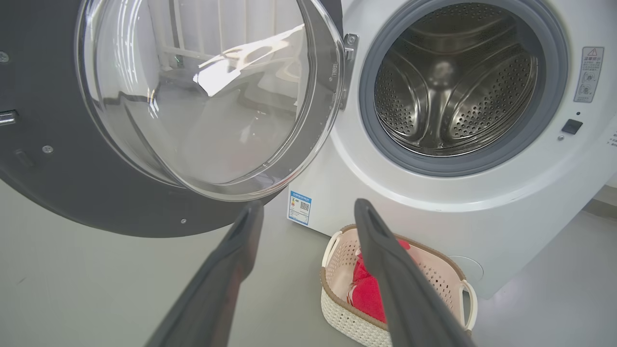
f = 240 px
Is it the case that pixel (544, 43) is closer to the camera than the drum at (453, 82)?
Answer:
Yes.
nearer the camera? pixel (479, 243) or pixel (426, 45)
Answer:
Pixel (479, 243).
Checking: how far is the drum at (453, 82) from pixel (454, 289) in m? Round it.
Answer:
0.60 metres.
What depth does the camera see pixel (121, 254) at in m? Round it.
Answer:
0.61 metres.
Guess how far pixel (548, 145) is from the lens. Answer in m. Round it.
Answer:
0.42 metres.
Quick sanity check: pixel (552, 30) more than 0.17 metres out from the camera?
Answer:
Yes.
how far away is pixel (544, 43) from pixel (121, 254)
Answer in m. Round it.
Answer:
1.02 metres.
